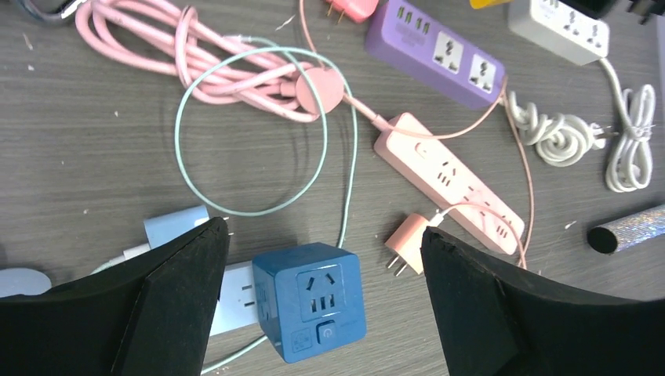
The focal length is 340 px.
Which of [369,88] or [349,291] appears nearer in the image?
[349,291]

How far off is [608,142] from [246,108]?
0.537 metres

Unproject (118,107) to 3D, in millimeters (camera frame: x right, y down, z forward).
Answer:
(-157, -60, 246)

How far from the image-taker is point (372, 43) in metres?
0.326

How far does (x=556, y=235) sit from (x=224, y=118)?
44.0 centimetres

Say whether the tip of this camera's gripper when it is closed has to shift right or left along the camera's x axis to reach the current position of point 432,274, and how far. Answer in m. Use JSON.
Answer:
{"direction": "right", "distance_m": 0.042}

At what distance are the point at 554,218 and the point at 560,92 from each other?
176 mm

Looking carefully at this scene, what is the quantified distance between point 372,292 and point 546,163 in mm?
304

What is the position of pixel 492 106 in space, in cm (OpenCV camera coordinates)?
(17.9, -9.2, 37.8)

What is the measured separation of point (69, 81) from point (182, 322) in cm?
22.5

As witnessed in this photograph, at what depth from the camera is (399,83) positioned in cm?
35.1

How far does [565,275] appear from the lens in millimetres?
453

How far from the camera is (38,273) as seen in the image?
0.696 ft

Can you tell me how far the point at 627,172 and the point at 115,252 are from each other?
62.2cm

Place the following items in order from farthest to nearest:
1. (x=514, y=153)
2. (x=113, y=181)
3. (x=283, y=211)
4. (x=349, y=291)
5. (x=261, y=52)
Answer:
1. (x=514, y=153)
2. (x=283, y=211)
3. (x=261, y=52)
4. (x=113, y=181)
5. (x=349, y=291)

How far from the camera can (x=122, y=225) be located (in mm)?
244

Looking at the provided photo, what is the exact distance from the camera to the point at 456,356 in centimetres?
10.9

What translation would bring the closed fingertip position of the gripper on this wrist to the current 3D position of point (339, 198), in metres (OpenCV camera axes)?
(0.009, -0.009, 0.168)

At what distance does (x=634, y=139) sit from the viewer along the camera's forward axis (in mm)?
490

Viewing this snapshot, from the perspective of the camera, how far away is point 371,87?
13.27 inches

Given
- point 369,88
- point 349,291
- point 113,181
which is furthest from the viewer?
point 369,88

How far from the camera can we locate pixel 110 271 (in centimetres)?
8.8

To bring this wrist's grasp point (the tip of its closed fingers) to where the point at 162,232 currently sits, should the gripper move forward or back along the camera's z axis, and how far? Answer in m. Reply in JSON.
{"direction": "forward", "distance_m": 0.081}

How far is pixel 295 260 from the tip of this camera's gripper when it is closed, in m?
0.082

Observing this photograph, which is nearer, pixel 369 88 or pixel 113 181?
pixel 113 181

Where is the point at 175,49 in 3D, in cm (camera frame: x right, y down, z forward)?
(-10.6, -9.4, 22.7)

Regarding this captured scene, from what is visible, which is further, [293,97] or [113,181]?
[293,97]
